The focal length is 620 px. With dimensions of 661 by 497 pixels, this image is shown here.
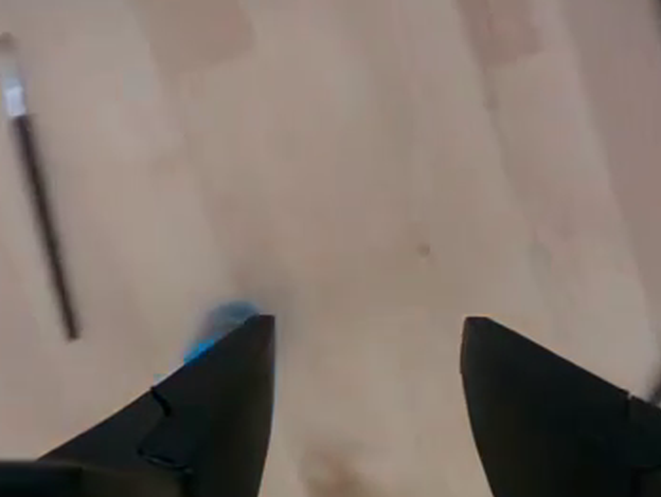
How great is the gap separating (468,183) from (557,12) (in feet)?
0.293

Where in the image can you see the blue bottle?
[214,327]

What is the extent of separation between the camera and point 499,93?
28.8cm

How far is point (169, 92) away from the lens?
0.277m

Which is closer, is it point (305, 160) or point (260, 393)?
point (260, 393)

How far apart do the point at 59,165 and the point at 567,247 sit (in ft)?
0.795

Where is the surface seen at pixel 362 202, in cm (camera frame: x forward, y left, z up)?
(28.9, -1.5, 2.2)

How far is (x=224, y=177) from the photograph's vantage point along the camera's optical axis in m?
0.283

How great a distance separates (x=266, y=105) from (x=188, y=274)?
0.087 meters

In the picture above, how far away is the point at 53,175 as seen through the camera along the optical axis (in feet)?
0.911

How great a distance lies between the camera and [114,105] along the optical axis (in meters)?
0.276

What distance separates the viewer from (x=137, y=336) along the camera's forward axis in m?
0.288

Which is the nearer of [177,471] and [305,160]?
[177,471]

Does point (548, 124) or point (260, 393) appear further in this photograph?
point (548, 124)

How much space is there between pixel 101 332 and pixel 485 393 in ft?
0.768

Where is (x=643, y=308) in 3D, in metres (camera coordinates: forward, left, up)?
(0.304, -0.153, -0.029)

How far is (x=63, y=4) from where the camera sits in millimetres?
270

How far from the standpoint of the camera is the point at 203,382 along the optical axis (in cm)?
7.7
